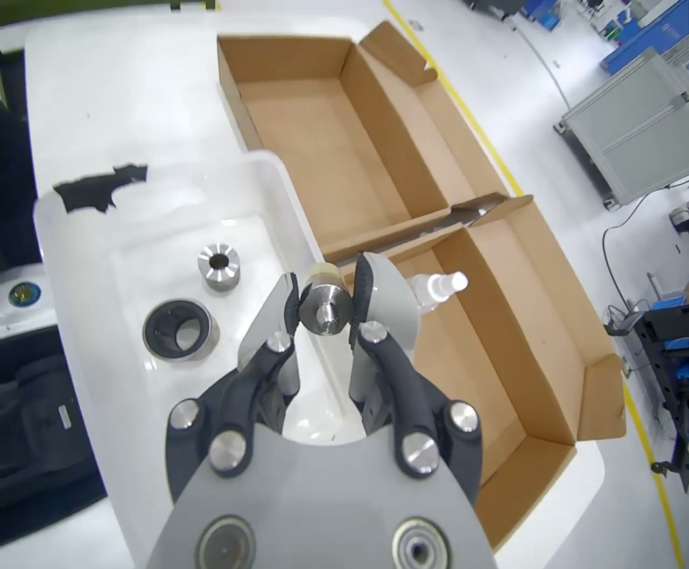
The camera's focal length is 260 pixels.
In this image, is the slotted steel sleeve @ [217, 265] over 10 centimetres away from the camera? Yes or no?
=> yes
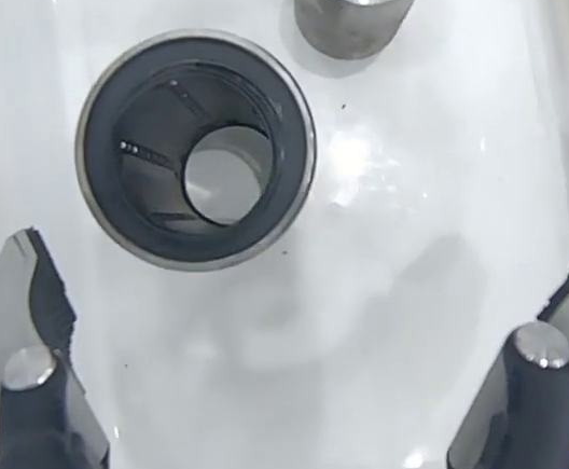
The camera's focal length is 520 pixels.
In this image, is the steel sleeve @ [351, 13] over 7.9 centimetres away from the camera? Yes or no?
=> yes
